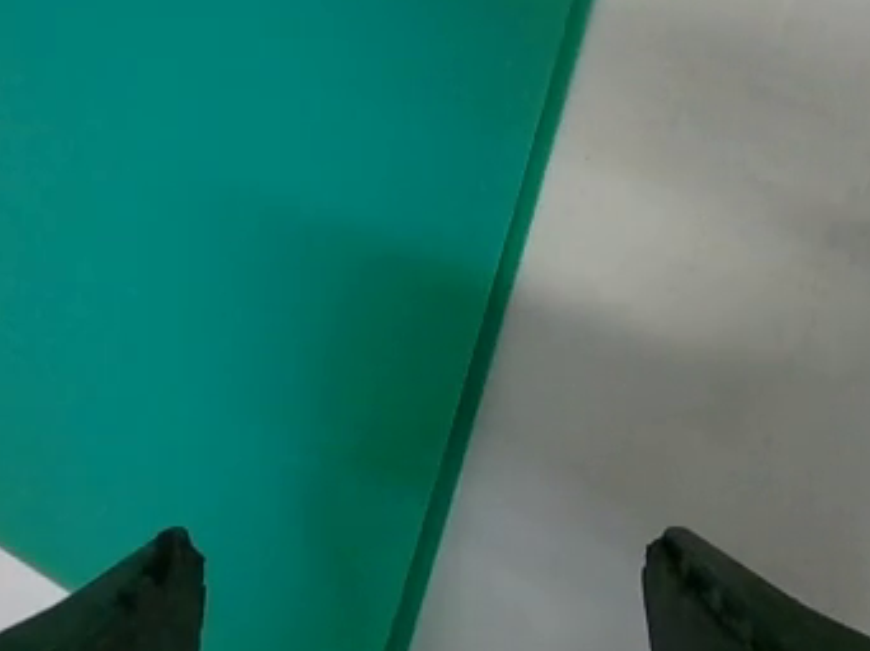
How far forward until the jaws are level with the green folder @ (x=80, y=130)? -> 0.088 m
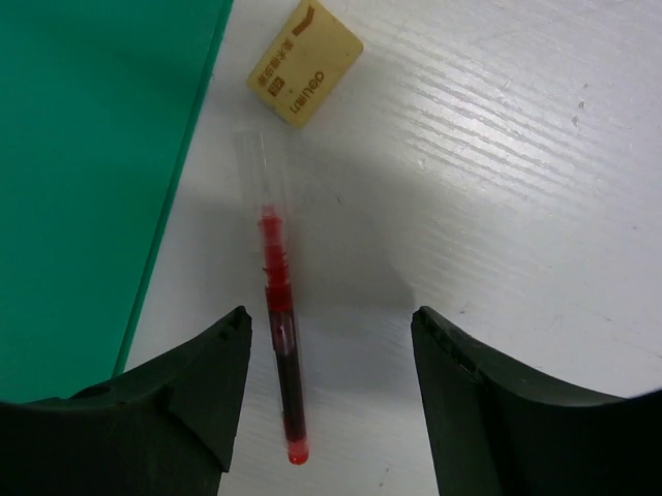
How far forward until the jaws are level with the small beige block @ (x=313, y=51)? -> 0.042 m
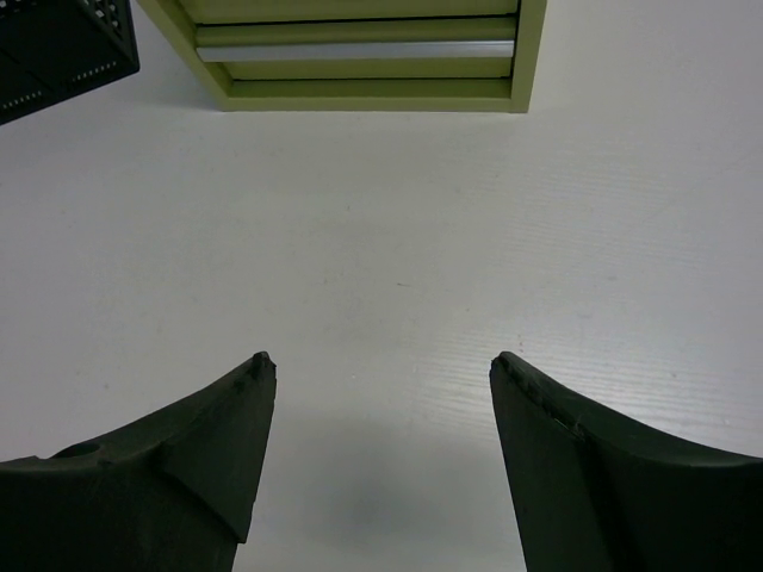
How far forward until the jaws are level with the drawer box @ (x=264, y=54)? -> 0.284 m
